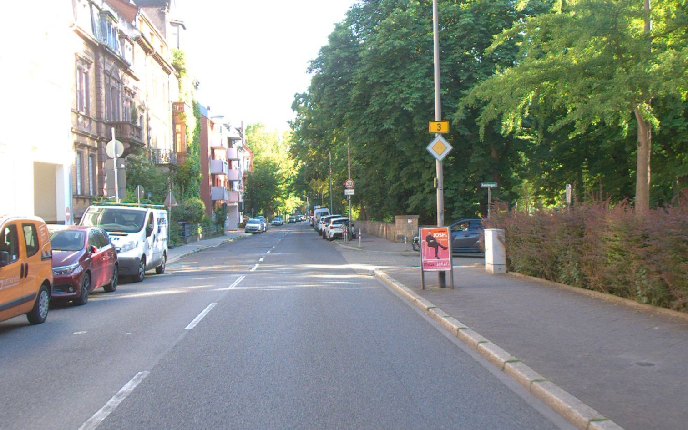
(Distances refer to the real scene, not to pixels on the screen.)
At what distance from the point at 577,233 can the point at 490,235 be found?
16.8 feet

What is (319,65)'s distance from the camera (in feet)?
140

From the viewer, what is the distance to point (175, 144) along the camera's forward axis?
5688 cm

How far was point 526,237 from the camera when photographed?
16293 millimetres

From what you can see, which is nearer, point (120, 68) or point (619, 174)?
point (120, 68)

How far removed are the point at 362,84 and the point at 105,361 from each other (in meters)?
32.6

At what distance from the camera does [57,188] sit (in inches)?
1203

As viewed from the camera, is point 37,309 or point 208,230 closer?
point 37,309

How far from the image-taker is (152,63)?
4905 cm

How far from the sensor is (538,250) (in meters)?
15.5

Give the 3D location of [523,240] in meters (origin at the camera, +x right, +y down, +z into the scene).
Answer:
(4.18, 0.56, 17.28)

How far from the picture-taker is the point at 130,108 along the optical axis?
1704 inches

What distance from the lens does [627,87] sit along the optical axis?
23848 millimetres

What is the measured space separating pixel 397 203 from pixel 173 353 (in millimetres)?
40782

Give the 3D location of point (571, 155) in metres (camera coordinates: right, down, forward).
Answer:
(15.86, -3.98, 52.00)

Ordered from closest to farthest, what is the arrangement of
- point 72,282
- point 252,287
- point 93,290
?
point 72,282
point 93,290
point 252,287

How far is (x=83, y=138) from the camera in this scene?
3301cm

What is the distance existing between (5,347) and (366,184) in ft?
180

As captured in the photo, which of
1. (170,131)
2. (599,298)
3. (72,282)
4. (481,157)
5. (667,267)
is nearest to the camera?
(667,267)

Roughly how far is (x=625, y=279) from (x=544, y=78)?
50.1ft

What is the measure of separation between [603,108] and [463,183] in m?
24.1

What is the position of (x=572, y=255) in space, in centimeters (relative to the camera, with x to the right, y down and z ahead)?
(417, 70, 1362)
